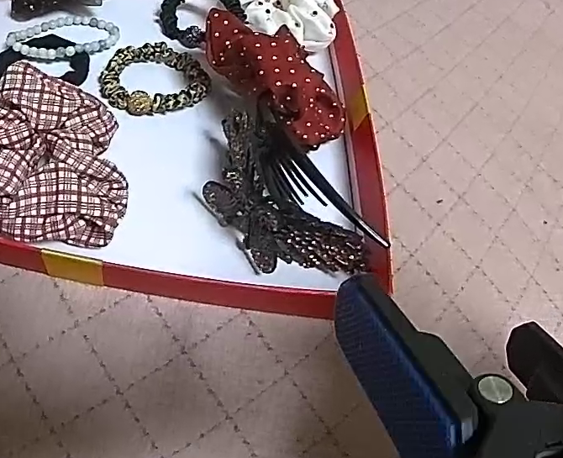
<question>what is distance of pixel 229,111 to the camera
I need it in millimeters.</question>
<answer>291 mm.</answer>
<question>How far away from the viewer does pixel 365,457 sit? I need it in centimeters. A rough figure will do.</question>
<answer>I'd estimate 22 cm.</answer>
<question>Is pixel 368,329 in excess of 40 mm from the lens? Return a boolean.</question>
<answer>True</answer>
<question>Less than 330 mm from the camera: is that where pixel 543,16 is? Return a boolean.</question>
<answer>False</answer>
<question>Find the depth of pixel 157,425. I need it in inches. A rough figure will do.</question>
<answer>Close to 8 in.</answer>
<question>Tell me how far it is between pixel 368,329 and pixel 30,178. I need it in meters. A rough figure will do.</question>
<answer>That's roughly 0.16 m.</answer>
